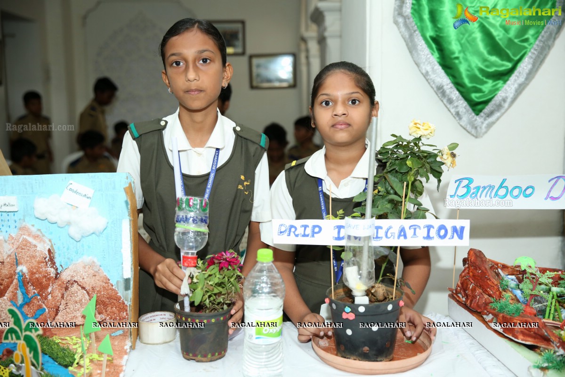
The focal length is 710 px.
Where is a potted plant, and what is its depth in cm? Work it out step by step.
Location: (388, 207)
Opposite edges: (354, 357), (423, 122)
Size in the image = √((423 − 354)² + (357 − 122)²) = 245 px
True size ≈ 50.6 cm
Depth = focal length × true size ÷ size in the image = 710 × 50.6 ÷ 245 = 146.6 cm
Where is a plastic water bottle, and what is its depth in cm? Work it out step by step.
Location: (191, 228)
Opposite edges: (185, 269), (192, 196)
Size in the image = √((192 − 185)² + (269 − 196)²) = 73 px
True size ≈ 14.7 cm
Depth = focal length × true size ÷ size in the image = 710 × 14.7 ÷ 73 = 143.0 cm
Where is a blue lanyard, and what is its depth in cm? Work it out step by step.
Location: (324, 215)
Opposite edges: (320, 178), (337, 282)
Size in the image = √((337 − 320)² + (282 − 178)²) = 105 px
True size ≈ 24.5 cm
Depth = focal length × true size ÷ size in the image = 710 × 24.5 ÷ 105 = 165.7 cm
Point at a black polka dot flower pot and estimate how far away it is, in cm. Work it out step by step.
Location: (364, 325)
Opposite edges: (326, 292), (393, 350)
Size in the image = √((393 − 326)² + (350 − 292)²) = 89 px
True size ≈ 17.2 cm
Depth = focal length × true size ÷ size in the image = 710 × 17.2 ÷ 89 = 137.2 cm
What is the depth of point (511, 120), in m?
2.16
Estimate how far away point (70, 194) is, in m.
1.47
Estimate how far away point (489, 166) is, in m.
2.18
